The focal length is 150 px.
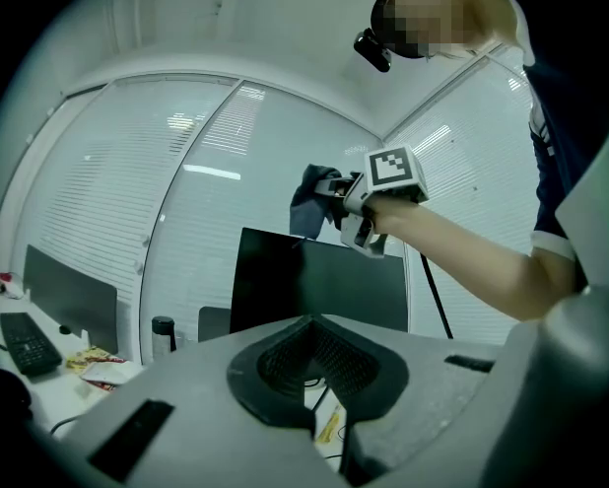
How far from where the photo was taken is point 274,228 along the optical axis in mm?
575

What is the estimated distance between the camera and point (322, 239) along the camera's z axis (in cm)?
65.2

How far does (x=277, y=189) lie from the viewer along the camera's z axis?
2.024 ft

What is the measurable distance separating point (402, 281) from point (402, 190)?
49.5 centimetres

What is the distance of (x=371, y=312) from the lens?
1.400 ft

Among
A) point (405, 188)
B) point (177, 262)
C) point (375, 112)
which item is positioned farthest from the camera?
point (375, 112)

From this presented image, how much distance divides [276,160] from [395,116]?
1.284 meters

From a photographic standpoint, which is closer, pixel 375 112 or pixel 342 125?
pixel 342 125

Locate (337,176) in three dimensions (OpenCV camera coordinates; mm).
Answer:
(67, -138, 286)

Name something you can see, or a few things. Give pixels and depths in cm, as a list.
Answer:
- cloth (313,205): 29.0 cm

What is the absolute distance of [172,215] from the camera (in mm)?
434

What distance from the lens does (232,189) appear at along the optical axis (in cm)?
54.2

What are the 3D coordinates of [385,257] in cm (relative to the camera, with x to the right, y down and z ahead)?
(30.6, 5.2, 51.5)

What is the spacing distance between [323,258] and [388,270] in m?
0.286

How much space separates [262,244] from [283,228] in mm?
248

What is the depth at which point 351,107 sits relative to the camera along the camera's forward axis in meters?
1.061

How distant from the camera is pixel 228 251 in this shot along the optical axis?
0.490m

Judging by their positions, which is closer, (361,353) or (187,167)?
(361,353)
